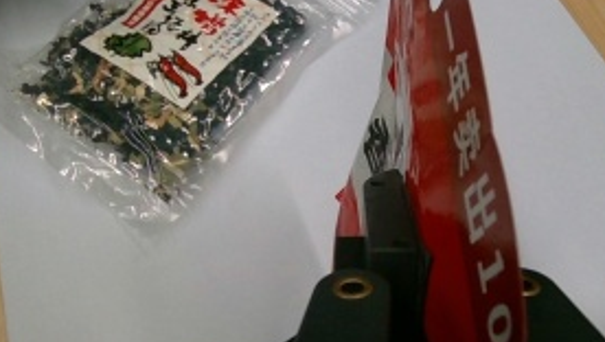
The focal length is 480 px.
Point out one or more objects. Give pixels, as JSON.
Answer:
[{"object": "thin red packet", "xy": [465, 132]}]

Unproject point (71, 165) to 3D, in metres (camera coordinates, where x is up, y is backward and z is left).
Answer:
(0.004, -0.365, 0.164)

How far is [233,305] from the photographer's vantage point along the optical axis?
323 millimetres

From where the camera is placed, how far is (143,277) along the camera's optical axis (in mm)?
333

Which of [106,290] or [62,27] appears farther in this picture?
[62,27]

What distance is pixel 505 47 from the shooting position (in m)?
0.411

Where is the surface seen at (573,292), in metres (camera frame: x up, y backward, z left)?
(-0.087, -0.318, -0.194)

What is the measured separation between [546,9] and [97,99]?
399 millimetres

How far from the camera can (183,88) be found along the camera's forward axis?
371mm

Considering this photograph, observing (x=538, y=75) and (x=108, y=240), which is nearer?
(x=108, y=240)

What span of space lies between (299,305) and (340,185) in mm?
93

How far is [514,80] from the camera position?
1.299ft

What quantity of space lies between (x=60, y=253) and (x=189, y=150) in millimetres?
108

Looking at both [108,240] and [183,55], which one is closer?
[108,240]

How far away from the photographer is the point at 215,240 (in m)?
0.342

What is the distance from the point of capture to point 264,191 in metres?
0.357

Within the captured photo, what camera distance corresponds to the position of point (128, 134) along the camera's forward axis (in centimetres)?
36.0

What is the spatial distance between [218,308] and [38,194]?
6.07 inches
